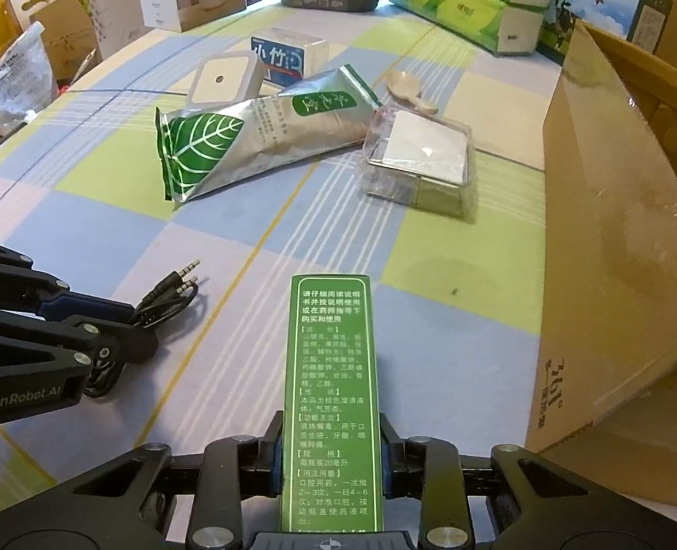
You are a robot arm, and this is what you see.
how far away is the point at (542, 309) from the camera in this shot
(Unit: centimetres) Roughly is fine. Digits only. 22
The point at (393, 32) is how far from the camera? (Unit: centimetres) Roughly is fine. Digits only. 50
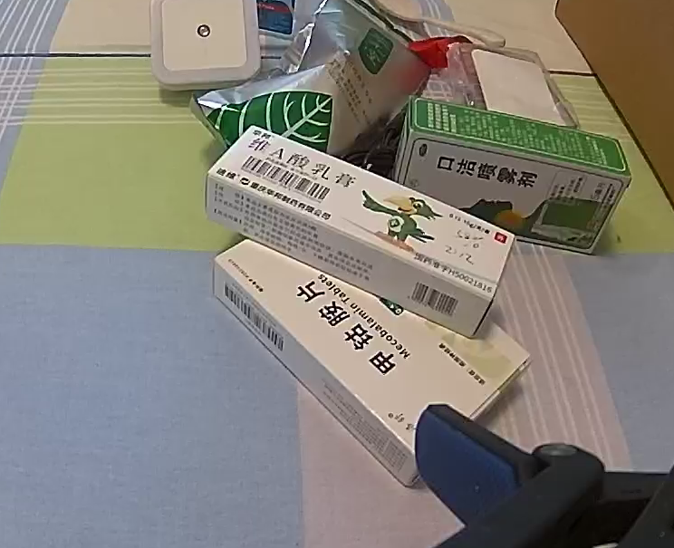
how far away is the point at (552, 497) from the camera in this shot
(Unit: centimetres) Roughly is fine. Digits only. 9
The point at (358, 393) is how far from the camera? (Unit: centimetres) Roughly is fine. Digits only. 25
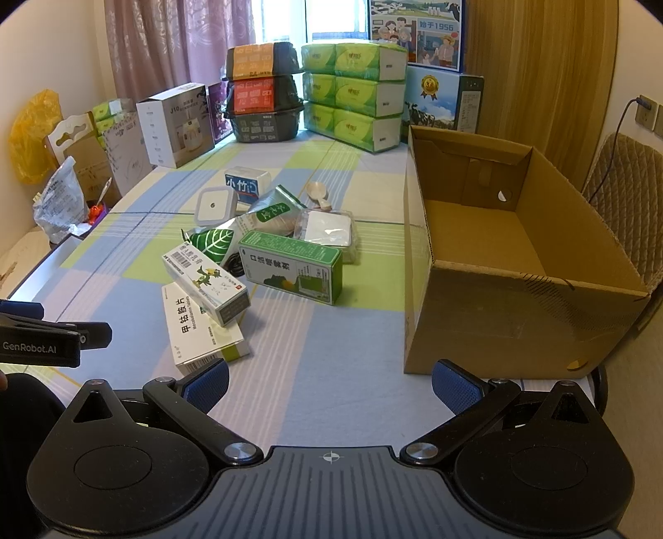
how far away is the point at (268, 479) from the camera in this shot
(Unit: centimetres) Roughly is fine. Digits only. 5
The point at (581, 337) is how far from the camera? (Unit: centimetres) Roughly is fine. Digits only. 20
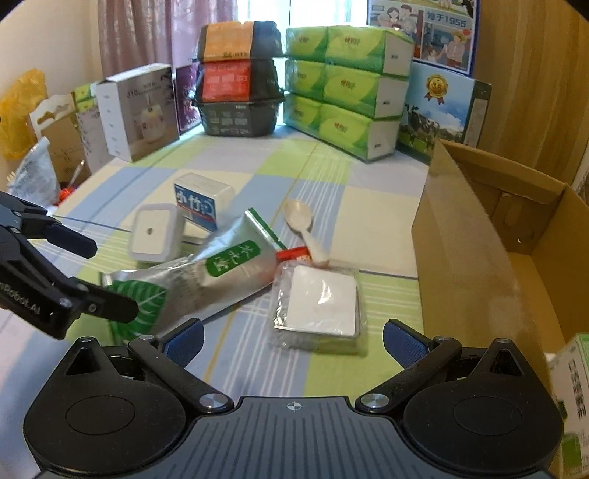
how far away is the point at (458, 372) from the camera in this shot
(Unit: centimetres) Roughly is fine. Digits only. 8
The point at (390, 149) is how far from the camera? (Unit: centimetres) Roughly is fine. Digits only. 49
